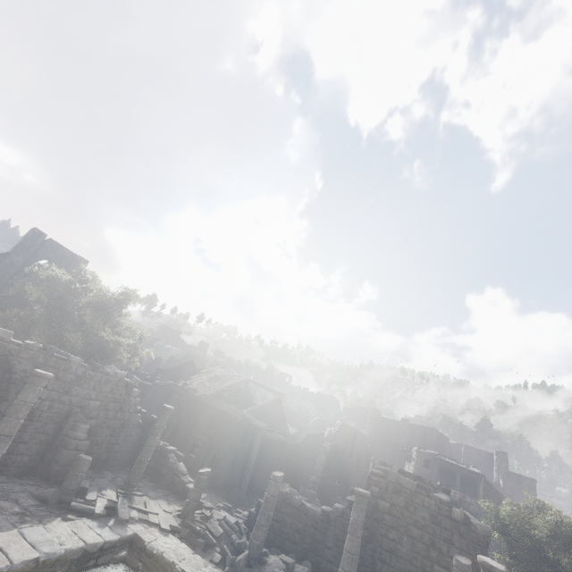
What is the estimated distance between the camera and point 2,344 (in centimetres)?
1057

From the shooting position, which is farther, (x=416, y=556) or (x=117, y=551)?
(x=416, y=556)

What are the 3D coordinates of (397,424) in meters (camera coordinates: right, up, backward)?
(19.61, -24.49, -50.41)

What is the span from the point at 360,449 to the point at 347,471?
12476 millimetres

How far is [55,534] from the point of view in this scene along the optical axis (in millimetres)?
8141

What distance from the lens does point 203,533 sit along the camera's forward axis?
11633 millimetres

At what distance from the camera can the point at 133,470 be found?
1399cm

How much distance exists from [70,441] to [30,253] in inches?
1026

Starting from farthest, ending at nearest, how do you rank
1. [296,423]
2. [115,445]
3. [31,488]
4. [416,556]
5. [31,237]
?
[296,423]
[31,237]
[115,445]
[416,556]
[31,488]

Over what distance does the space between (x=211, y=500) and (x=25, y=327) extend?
20.8 metres

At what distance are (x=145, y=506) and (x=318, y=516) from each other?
303 inches

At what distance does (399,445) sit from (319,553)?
42806 millimetres

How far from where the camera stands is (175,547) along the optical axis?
9.92 metres

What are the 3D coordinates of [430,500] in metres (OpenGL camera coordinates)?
(6.27, -9.34, -12.43)

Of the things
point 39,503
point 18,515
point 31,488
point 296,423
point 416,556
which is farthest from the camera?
point 296,423

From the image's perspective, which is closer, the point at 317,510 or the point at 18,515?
the point at 18,515

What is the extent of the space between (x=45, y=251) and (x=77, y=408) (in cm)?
2572

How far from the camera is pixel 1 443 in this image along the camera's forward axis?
8.75 meters

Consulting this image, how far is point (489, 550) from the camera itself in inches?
1207

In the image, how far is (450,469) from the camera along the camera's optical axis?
3316cm

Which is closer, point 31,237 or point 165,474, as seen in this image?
point 165,474

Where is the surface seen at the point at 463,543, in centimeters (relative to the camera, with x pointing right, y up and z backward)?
(713, -1037, -1150)

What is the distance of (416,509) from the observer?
12430mm
